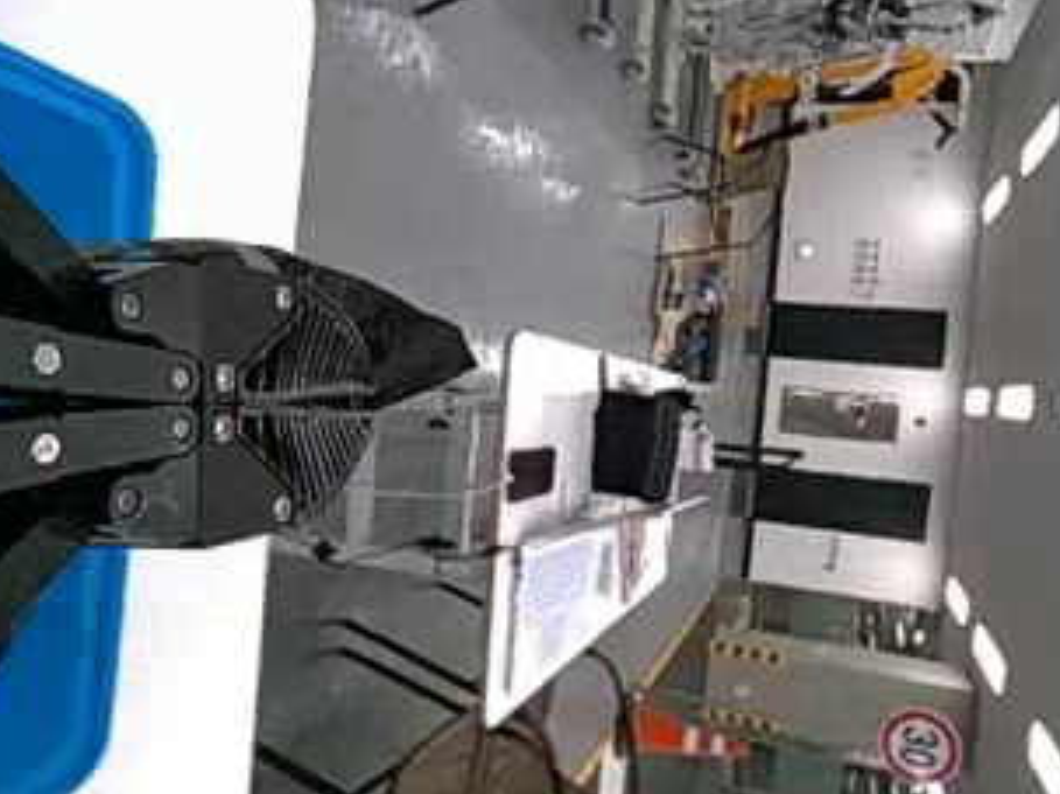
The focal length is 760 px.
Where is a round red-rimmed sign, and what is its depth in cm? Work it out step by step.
Position in the image: (918, 732)
Opposite edges: (879, 745), (960, 745)
Span in the image = 960 - 879 = 81 px
Physical span ~ 45.0 cm
Depth = focal length * physical span / span in the image = 760 * 45.0 / 81 = 422.2 cm
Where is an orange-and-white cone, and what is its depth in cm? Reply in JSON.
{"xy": [666, 736], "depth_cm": 445.3}
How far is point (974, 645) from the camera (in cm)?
716.4
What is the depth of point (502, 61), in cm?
250.9
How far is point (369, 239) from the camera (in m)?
1.956
